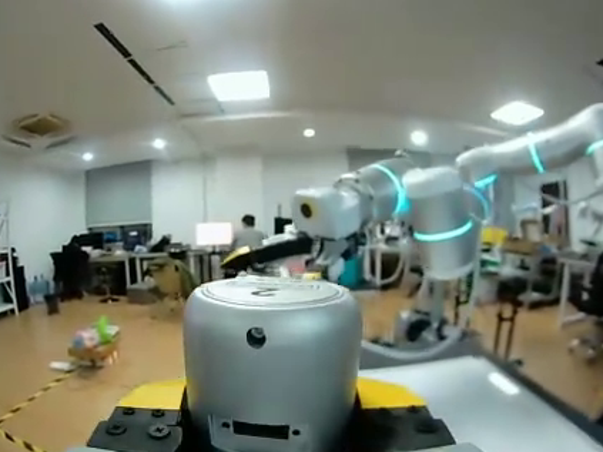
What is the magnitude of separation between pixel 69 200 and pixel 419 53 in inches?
231.69

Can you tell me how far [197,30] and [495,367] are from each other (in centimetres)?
261.0

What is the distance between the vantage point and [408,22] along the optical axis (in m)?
1.882

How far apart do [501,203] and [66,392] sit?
5837 millimetres

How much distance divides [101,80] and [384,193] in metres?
3.056

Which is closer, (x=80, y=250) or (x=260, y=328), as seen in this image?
(x=260, y=328)

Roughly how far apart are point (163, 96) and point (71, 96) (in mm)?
1065

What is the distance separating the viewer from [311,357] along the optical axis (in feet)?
0.219

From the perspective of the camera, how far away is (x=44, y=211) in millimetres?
3783

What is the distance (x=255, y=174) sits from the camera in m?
4.925

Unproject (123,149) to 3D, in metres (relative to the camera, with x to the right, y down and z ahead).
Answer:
(-2.826, -1.304, 4.155)

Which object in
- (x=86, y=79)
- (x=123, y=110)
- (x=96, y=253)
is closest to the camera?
(x=86, y=79)

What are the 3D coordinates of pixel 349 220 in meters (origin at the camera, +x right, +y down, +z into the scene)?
(0.068, -0.008, 0.422)

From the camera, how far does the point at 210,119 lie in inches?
144.16

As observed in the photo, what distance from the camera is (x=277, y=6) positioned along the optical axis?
5.744 feet

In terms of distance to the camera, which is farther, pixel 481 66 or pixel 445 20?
pixel 481 66

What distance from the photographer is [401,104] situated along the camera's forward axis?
137.75 inches

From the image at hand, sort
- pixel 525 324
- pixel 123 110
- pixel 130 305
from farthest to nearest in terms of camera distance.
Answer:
1. pixel 130 305
2. pixel 123 110
3. pixel 525 324

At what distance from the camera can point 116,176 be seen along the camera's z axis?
474.2 centimetres

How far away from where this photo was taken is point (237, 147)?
492.4 centimetres

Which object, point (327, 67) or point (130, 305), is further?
point (130, 305)

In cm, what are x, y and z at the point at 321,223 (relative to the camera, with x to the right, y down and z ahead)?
(2.7, -0.4, 41.2)

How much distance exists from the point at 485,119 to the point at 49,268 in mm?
7343
